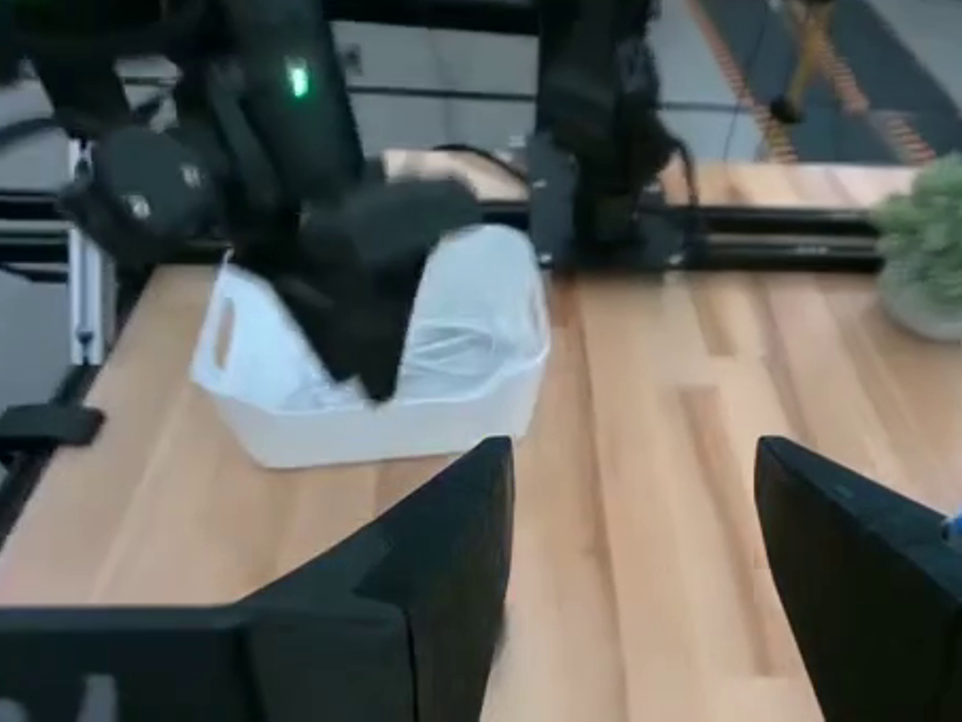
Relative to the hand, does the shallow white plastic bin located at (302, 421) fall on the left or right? Left, no doubt.
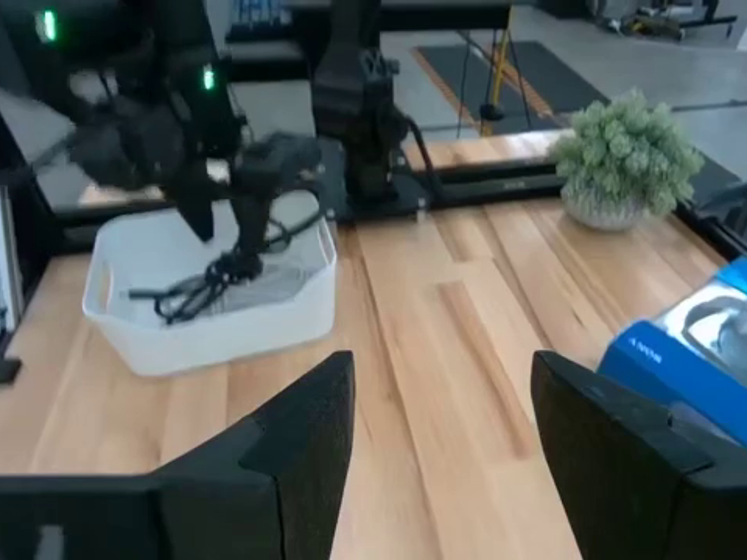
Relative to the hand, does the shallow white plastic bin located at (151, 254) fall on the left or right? Left, no doubt.
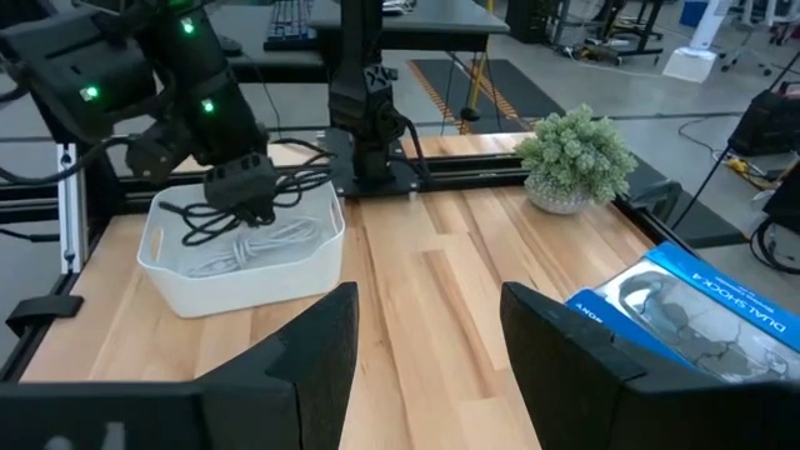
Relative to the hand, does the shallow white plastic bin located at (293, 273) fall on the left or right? Left, no doubt.
